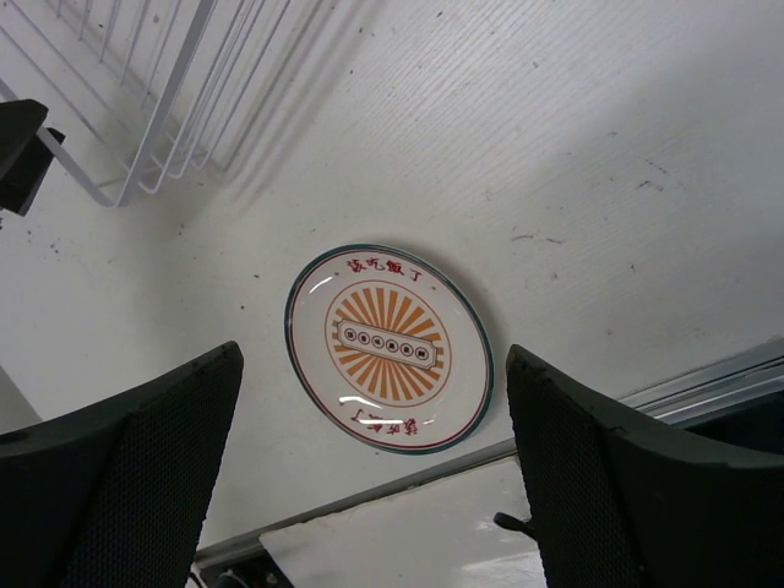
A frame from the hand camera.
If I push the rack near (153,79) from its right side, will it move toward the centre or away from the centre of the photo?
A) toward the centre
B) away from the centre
B
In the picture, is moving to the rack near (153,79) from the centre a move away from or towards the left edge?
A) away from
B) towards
B
